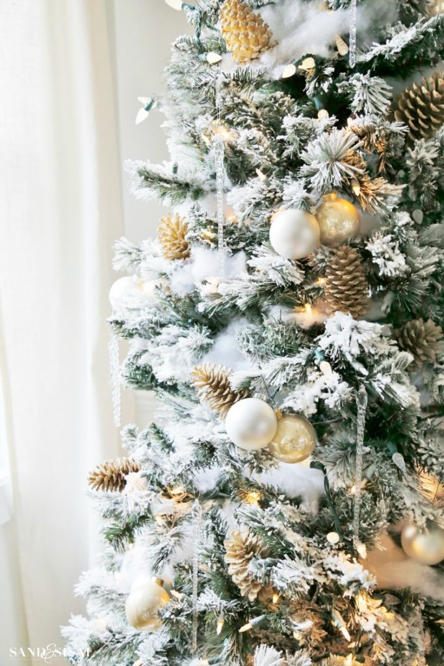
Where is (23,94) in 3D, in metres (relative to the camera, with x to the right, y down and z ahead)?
(-0.42, -0.50, 1.08)

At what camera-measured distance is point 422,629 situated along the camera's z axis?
73 centimetres

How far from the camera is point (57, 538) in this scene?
123 cm

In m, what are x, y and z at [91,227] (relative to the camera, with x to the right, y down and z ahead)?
(-0.31, -0.25, 1.22)

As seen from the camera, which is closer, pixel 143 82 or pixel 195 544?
pixel 195 544

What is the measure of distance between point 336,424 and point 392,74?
1.69 feet

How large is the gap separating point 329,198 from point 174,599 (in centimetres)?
63

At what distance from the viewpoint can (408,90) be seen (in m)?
0.71

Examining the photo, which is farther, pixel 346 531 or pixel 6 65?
pixel 6 65

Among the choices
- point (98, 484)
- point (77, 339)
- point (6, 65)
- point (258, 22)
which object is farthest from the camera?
point (77, 339)

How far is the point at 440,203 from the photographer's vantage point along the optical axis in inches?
29.4

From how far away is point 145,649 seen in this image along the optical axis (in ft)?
2.55

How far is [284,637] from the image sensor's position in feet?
2.48

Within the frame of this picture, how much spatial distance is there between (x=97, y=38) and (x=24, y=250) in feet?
1.73

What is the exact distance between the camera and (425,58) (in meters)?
0.71

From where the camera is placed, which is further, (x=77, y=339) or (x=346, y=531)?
(x=77, y=339)

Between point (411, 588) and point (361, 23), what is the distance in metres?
0.82

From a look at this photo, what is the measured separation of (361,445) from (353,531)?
0.14 metres

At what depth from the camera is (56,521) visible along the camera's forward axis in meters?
1.22

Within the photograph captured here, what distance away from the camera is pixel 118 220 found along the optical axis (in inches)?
51.1

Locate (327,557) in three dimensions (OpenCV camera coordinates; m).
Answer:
(0.14, 0.31, 0.71)

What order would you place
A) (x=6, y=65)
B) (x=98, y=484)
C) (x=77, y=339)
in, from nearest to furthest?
(x=98, y=484) < (x=6, y=65) < (x=77, y=339)

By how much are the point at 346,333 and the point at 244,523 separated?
0.34 m
